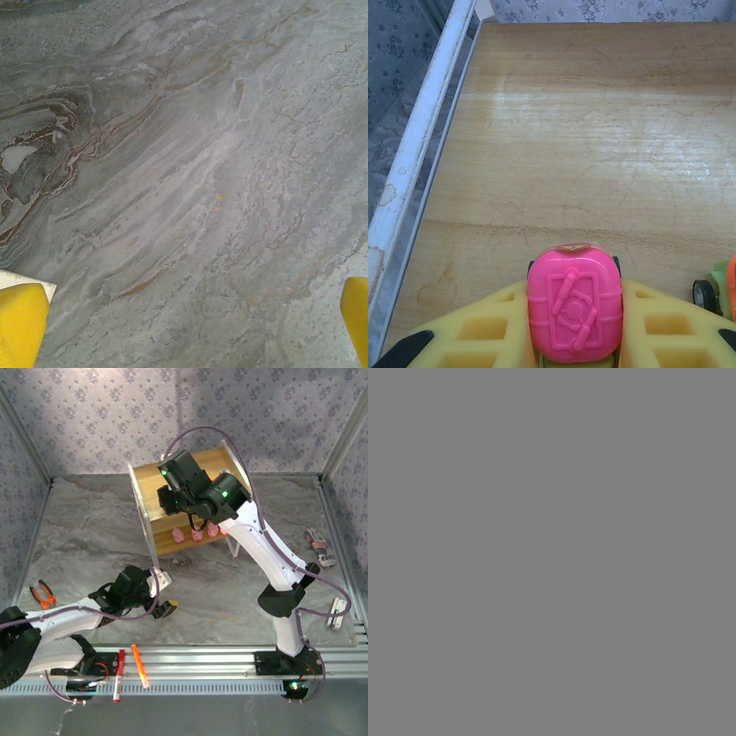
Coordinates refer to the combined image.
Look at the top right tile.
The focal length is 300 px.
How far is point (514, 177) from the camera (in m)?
0.14
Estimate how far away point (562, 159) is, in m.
0.14
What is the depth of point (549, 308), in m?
0.07
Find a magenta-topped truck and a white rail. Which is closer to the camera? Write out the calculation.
Magenta-topped truck: pixel (574, 303), depth ≈ 7.3 cm
White rail: pixel (411, 176), depth ≈ 11.7 cm
Comparison: 7.3 < 11.7
Answer: magenta-topped truck
